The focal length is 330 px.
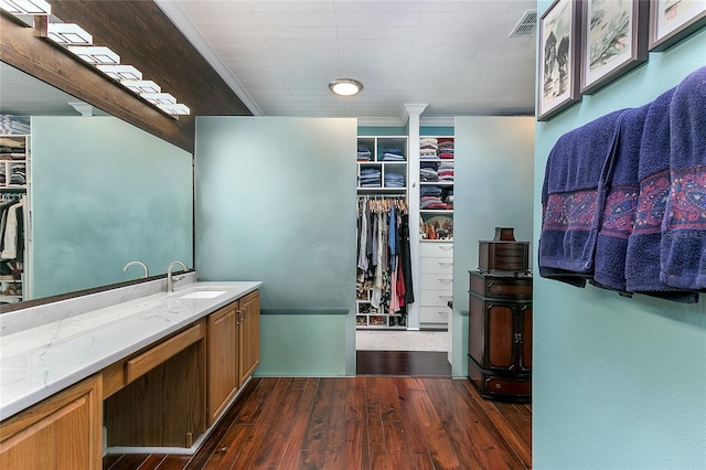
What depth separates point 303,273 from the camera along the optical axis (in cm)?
302

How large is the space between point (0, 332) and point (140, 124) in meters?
1.41

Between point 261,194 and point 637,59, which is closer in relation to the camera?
point 637,59

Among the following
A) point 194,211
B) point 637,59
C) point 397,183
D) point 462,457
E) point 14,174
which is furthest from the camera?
point 397,183

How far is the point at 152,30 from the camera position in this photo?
2.18 meters

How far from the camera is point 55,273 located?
158 cm

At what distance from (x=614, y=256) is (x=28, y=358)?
181cm

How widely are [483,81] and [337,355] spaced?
3.06m

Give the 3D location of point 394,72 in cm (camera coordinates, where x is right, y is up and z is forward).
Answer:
(40, 156, 317)

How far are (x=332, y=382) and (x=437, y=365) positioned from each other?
1067mm

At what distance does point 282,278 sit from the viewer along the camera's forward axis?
3.01 meters

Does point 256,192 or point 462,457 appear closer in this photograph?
point 462,457

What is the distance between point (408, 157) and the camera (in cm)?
427

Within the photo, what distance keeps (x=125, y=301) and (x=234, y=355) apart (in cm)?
78

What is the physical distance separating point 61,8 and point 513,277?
122 inches

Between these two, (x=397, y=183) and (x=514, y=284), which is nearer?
(x=514, y=284)

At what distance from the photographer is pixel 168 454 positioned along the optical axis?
1.93 m

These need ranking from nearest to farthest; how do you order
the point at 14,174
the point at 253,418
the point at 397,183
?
the point at 14,174 → the point at 253,418 → the point at 397,183

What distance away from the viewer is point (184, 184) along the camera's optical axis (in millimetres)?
2797

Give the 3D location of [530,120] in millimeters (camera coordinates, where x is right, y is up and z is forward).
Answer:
(1593, 1027, 2986)

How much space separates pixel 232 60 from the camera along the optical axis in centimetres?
297

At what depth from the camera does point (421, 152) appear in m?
4.48

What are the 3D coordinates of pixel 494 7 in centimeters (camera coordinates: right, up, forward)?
(98, 157, 229)
